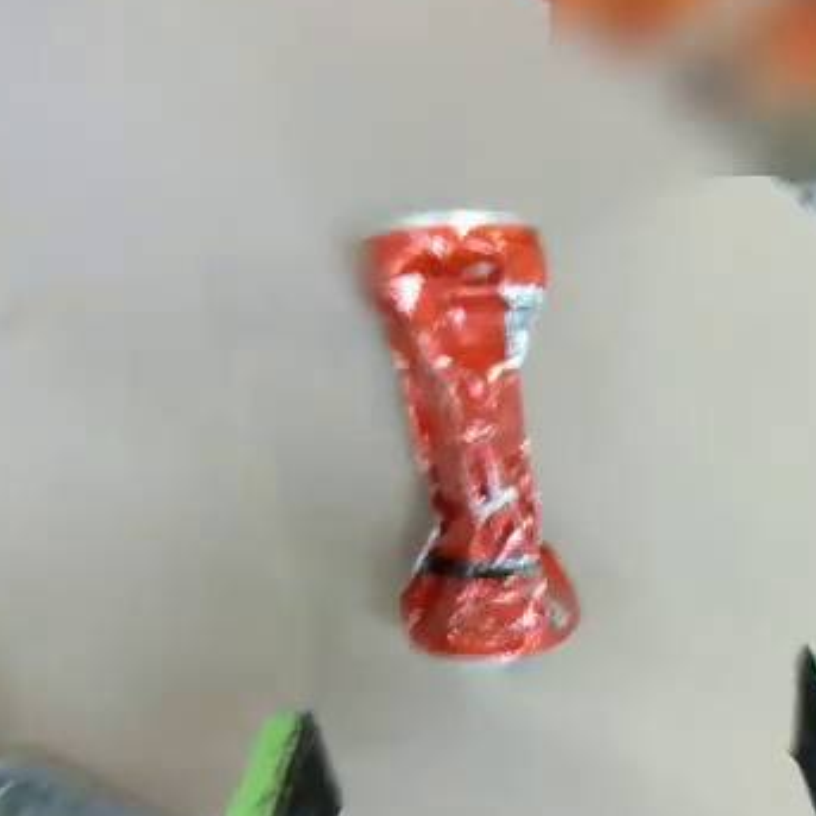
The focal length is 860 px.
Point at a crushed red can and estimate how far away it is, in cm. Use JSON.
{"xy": [453, 274], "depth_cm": 22.0}
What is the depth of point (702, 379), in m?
0.299
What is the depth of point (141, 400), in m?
0.236
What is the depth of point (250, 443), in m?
0.247
